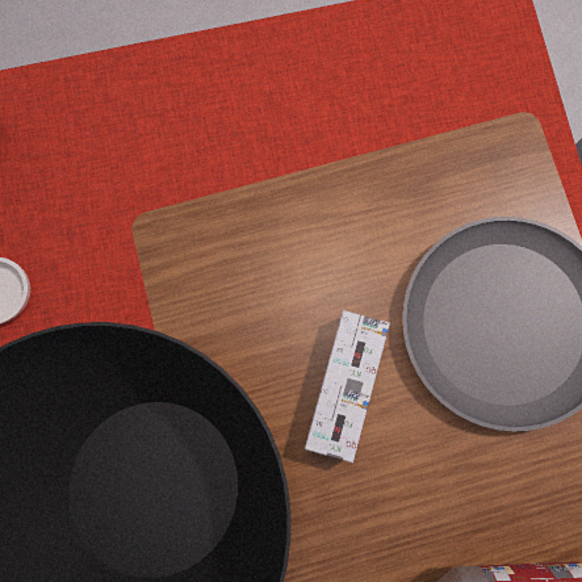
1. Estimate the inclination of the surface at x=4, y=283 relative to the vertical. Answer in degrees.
90 deg.
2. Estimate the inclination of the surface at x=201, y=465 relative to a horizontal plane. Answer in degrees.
0 deg.
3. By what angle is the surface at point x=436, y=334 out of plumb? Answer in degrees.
90 deg.
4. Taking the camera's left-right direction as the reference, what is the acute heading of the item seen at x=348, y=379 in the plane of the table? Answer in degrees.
74 deg.
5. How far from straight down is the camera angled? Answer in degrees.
11 deg.
